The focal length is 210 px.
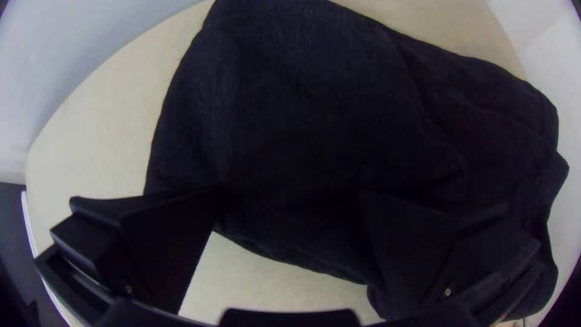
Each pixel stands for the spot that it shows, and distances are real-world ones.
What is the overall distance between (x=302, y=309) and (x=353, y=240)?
0.236ft

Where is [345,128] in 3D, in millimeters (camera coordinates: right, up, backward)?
(28, 5, -104)

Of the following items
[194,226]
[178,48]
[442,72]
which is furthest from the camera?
[178,48]

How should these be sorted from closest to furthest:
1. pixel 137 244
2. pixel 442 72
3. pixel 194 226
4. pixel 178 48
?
1. pixel 137 244
2. pixel 194 226
3. pixel 442 72
4. pixel 178 48

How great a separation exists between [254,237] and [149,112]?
0.126m

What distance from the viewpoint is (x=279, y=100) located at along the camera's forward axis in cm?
10.8

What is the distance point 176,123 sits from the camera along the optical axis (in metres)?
0.113

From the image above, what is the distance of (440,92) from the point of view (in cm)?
9.7

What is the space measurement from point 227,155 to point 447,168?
0.123 meters

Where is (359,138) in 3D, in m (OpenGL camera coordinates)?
(0.035, 0.000, -0.103)

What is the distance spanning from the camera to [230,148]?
0.345ft

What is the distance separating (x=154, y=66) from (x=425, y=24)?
0.231 metres

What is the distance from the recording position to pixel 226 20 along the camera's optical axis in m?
0.119

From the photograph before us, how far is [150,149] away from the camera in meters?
0.130

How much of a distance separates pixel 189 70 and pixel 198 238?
3.95 inches

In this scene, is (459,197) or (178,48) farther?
(178,48)

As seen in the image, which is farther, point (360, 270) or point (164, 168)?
point (164, 168)

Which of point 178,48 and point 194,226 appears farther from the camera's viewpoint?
point 178,48

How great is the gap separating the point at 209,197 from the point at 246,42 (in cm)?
9.0

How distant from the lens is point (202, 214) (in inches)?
3.17

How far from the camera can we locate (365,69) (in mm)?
103

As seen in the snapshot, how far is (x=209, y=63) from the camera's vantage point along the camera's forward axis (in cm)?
11.6

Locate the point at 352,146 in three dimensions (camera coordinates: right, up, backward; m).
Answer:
(0.031, -0.004, -0.104)
